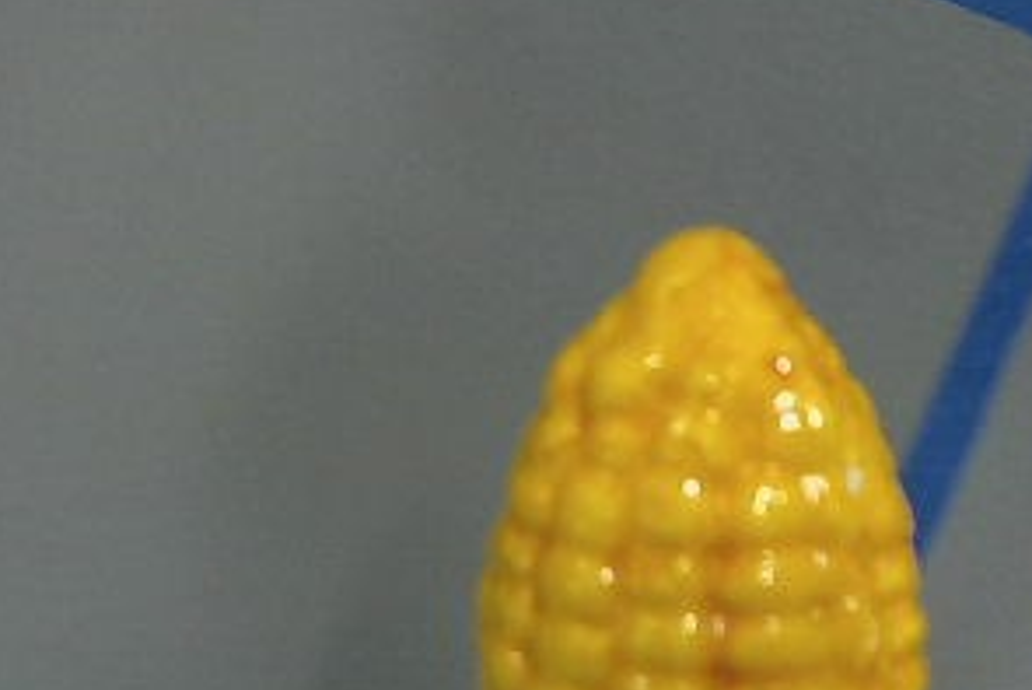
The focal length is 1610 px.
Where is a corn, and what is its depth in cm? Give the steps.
Location: (697, 604)
Edge pixels: (481, 635), (925, 635)
Apparent size = 925 - 481 = 444 px
Real size ≈ 4.0 cm
Distance = focal length · real size / apparent size = 1610 · 4.0 / 444 = 14.5 cm
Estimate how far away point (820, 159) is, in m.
0.291
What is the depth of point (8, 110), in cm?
31.9
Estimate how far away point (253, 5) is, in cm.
30.9
